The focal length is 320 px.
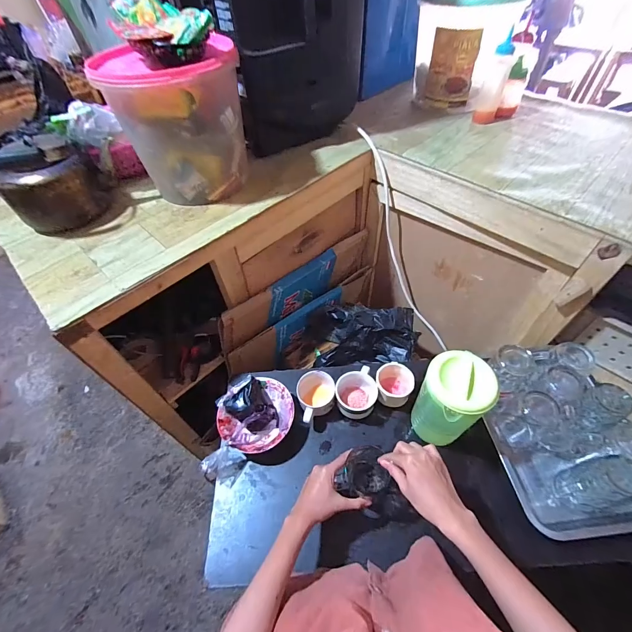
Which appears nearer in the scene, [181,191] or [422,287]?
[181,191]

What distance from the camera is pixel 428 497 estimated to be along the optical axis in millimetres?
412

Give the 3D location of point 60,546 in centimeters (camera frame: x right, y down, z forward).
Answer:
(-89.2, 80.4, 111.7)

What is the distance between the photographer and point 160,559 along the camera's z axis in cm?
111.6

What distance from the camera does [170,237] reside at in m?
0.623

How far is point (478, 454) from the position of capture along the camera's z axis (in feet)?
2.013

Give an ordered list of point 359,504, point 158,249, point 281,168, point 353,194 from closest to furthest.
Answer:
1. point 359,504
2. point 158,249
3. point 281,168
4. point 353,194

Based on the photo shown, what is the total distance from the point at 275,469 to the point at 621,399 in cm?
63.3

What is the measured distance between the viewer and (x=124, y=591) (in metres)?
1.057

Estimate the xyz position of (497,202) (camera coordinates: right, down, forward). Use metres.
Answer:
(0.379, -0.237, 0.670)

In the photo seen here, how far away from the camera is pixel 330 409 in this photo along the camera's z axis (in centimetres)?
66.8

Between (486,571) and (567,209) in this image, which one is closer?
(486,571)

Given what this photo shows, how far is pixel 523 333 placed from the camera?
2.635ft

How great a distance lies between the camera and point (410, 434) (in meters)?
0.670

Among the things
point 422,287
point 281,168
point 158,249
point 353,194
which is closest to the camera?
point 158,249

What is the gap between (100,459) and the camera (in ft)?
4.224

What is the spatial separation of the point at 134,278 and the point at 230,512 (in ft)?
1.506

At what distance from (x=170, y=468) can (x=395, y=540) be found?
1.028 m

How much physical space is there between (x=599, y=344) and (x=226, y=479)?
86.7cm

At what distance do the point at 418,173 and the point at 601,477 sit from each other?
26.46 inches

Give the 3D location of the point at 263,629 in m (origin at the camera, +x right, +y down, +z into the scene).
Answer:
(-0.061, 0.366, 0.375)

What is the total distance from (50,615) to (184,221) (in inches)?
52.02
